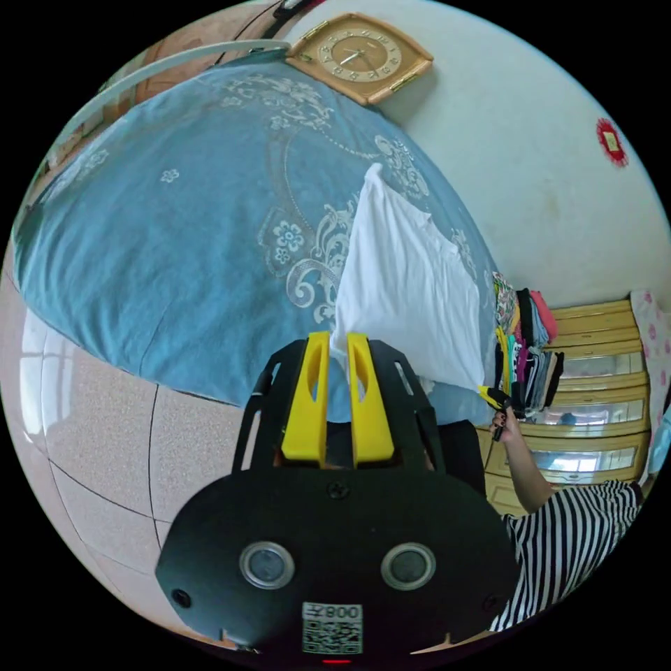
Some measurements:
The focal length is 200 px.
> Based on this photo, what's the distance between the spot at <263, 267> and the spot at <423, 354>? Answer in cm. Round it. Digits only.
36
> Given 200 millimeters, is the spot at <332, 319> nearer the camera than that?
nope
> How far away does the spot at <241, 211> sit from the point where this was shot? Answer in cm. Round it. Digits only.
21
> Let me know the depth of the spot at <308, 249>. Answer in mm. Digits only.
276
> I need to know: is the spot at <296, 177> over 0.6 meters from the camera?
nope
